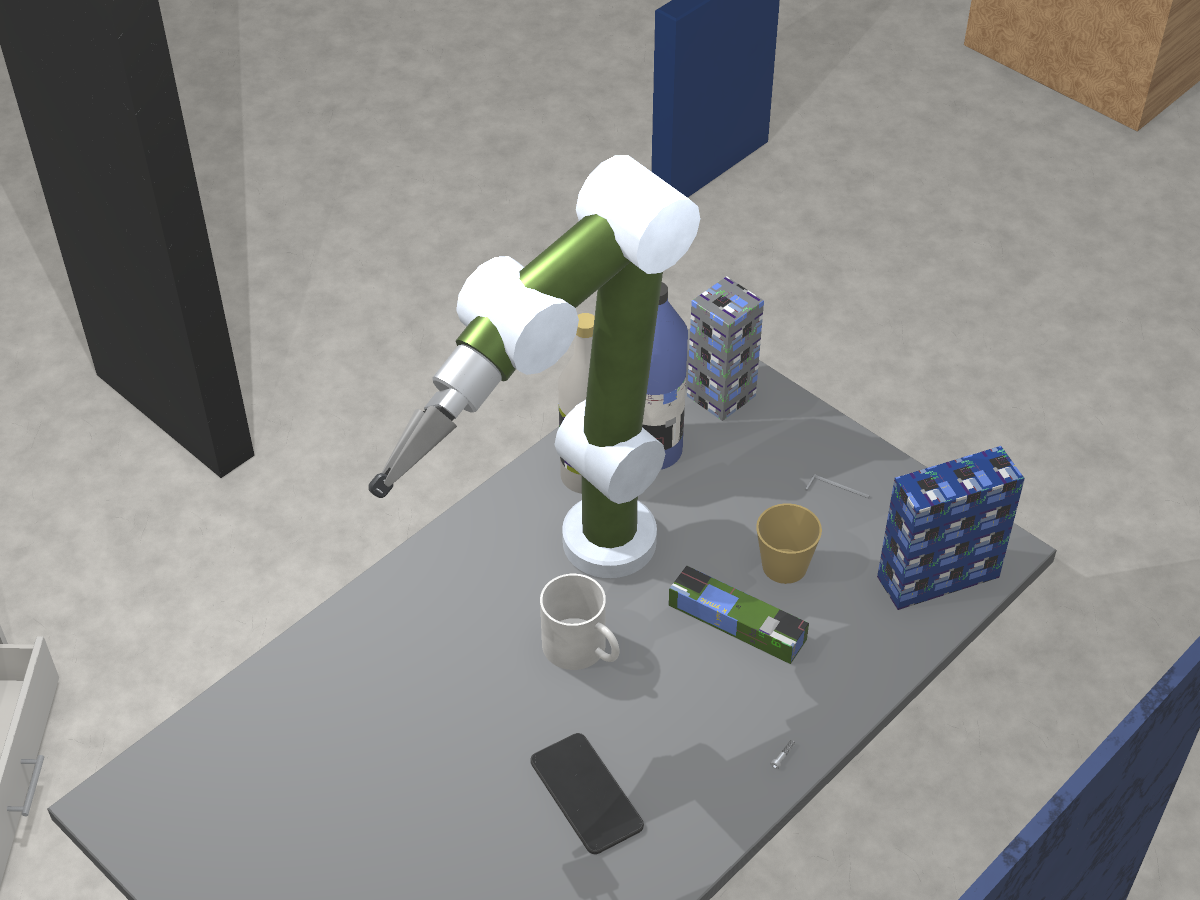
What is the distance between the camera and the charger at pixel (379, 486)?
Options: 3.6 metres | 2.1 metres
Answer: 2.1 metres
hey which is further back, the point at (286, 138) or the point at (579, 740)
Options: the point at (286, 138) | the point at (579, 740)
Answer: the point at (286, 138)
I'm checking: the mug at pixel (575, 608) further than 1.5 metres from the camera?
Options: Yes | No
Answer: Yes
I'm wondering how far the mug at pixel (575, 608) is from the charger at pixel (379, 486).
Options: 0.2 metres | 0.4 metres
Answer: 0.4 metres
